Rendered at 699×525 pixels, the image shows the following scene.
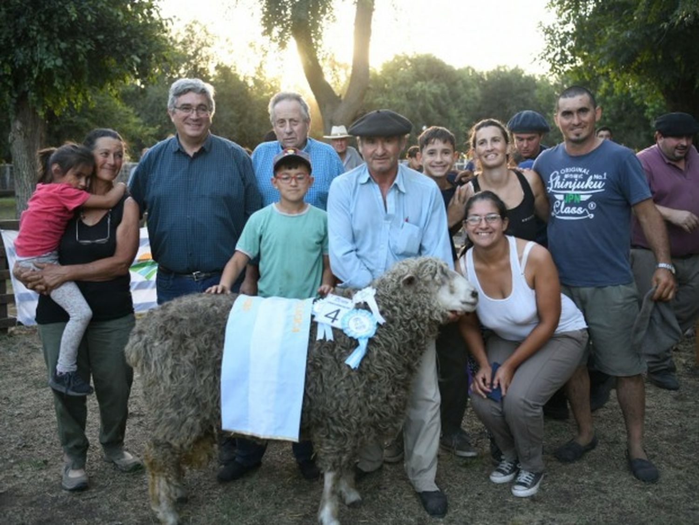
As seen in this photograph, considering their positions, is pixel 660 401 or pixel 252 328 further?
pixel 660 401

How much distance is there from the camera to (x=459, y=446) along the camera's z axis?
5160 millimetres

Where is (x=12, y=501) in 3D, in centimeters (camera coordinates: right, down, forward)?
(-228, 162, 446)

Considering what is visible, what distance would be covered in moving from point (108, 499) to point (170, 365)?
135 cm

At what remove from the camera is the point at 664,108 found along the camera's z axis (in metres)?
23.5

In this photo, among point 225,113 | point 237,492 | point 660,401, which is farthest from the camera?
point 225,113

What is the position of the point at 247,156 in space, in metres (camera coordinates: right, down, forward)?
(-0.76, -0.79, 4.95)

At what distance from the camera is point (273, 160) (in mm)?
4641

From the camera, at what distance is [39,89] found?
13789mm

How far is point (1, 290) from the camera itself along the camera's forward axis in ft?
30.2

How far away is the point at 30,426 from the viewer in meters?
5.86

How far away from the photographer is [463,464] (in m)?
5.04

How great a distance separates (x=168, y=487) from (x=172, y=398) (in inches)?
24.8

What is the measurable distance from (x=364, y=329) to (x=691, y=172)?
164 inches

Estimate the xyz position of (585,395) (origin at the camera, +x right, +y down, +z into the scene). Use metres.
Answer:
(1.81, 1.02, 5.05)

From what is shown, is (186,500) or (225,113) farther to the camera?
(225,113)

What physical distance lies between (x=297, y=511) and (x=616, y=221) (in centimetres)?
296

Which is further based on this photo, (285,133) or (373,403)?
(285,133)

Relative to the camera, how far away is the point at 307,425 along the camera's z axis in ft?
13.0

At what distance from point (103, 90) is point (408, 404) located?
46.1ft

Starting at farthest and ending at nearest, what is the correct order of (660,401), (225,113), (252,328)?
(225,113)
(660,401)
(252,328)

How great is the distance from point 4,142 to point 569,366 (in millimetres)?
29753

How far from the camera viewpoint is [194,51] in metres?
38.0
